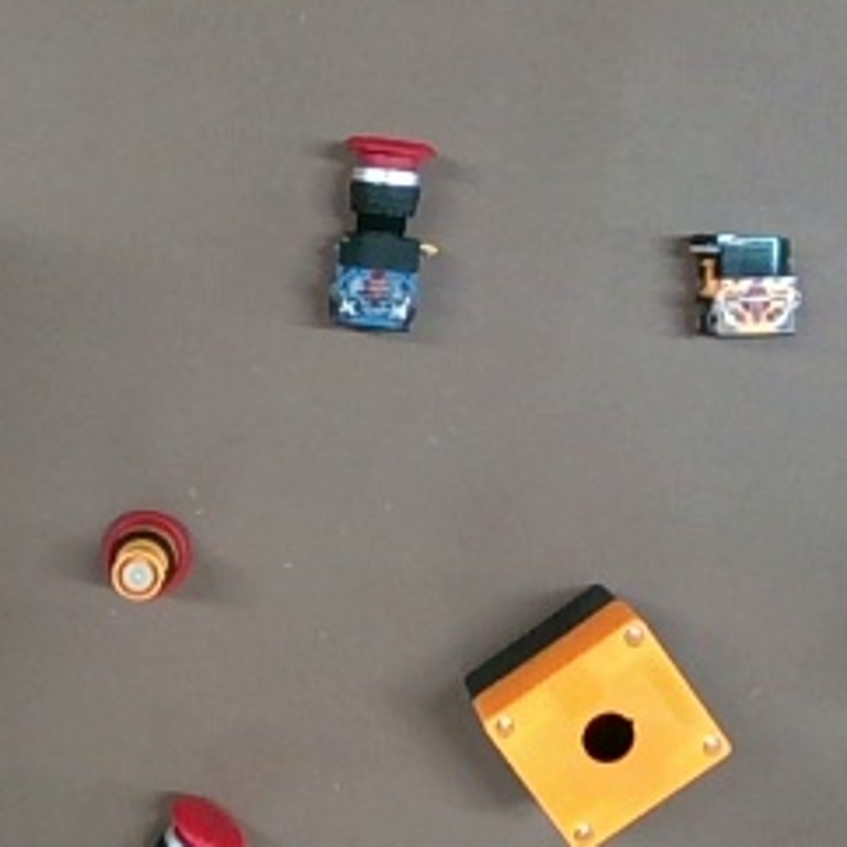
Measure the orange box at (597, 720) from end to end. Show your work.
True span ≈ 8.8 cm
Endpoints: (534, 631), (655, 803)
Span in the image = √((655 − 534)² + (803 − 631)²) = 210 px
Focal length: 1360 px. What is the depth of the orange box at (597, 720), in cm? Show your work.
Distance from the camera = focal length × true span / span in the image = 1360 × 8.8 / 210 = 57.0 cm
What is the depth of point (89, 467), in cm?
60.1
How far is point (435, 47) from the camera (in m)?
0.578
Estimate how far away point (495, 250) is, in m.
0.591
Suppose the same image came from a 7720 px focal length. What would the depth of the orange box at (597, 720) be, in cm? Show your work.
Distance from the camera = focal length × true span / span in the image = 7720 × 8.8 / 210 = 323.5 cm
